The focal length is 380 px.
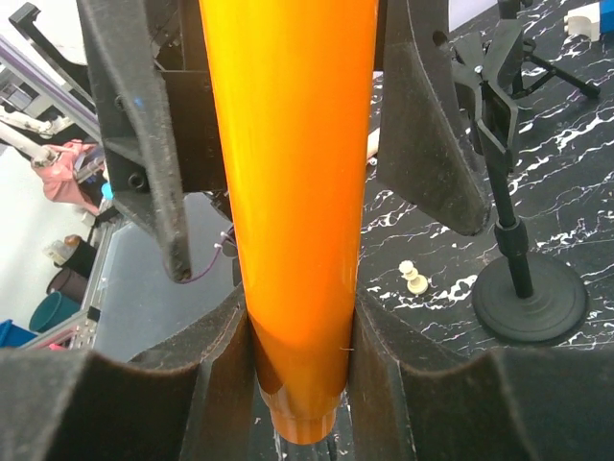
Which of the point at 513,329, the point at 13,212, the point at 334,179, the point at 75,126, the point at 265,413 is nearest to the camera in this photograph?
the point at 334,179

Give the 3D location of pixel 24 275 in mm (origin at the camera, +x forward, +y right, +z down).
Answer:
(2281, -1737, 250)

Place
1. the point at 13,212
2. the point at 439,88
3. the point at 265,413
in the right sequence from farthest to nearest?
the point at 13,212 > the point at 265,413 > the point at 439,88

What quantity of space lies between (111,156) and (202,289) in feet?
1.95

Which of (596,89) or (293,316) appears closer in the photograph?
(293,316)

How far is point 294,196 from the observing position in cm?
7.8

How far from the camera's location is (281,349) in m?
0.11

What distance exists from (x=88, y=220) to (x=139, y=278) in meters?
2.42

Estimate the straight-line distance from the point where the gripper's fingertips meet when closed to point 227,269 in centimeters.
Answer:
57.4

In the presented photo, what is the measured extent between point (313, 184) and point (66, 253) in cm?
276.4

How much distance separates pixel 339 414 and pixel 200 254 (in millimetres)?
453

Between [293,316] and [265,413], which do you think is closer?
[293,316]

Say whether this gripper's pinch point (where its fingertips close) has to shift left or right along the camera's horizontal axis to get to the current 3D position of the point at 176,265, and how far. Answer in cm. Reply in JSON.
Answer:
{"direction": "left", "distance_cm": 3.1}

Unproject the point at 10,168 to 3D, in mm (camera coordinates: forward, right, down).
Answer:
(2508, -2007, -443)

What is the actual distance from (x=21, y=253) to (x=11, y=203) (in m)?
0.36

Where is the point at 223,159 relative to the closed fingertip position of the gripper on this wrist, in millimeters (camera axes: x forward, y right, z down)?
(14, -35, -52)

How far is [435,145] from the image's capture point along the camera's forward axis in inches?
5.23

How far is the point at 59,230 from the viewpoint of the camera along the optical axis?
103.23 inches

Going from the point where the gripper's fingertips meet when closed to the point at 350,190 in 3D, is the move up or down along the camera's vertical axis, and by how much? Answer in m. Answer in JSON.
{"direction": "up", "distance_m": 0.029}

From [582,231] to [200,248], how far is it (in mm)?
650

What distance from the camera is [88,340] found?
0.81 metres

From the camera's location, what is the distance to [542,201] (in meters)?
0.46

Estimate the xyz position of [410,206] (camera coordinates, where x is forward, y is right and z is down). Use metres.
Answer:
(0.565, 0.154, -0.043)

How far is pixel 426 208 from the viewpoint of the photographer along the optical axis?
0.14 m

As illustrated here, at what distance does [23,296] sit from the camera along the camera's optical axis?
2.22m

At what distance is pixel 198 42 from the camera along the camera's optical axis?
145 mm

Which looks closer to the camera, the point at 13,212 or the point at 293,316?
the point at 293,316
